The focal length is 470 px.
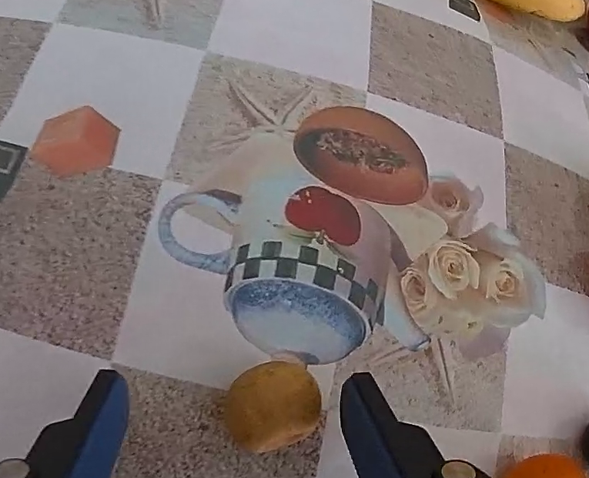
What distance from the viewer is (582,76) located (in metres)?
0.235

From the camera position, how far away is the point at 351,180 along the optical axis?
6.59 inches

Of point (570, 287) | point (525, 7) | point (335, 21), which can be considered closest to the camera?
point (570, 287)

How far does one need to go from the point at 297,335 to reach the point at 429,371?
0.046 metres

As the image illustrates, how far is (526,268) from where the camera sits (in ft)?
0.567

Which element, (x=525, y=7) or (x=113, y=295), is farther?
(x=525, y=7)

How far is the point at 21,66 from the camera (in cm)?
15.3

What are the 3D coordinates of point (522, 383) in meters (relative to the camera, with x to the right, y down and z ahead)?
(0.085, 0.052, 0.154)

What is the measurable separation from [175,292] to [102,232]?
0.030 metres

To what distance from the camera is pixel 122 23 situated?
0.170 metres

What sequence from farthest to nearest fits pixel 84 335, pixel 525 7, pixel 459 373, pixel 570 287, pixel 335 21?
pixel 525 7
pixel 335 21
pixel 570 287
pixel 459 373
pixel 84 335

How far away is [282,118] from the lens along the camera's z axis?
0.170 m

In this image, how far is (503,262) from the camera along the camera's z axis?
17.1cm

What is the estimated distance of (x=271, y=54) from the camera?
0.180 meters

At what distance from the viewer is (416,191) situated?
6.80 inches

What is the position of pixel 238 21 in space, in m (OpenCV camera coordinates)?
(-0.021, -0.091, 0.183)

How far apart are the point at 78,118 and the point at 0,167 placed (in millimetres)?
33

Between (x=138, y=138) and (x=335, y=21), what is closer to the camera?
(x=138, y=138)

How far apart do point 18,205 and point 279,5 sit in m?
0.138

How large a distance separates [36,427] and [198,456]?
0.048 m

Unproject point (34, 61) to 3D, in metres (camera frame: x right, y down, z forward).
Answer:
(-0.099, -0.071, 0.155)

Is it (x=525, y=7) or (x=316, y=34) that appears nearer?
(x=316, y=34)

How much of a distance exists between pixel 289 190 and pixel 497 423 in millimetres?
110
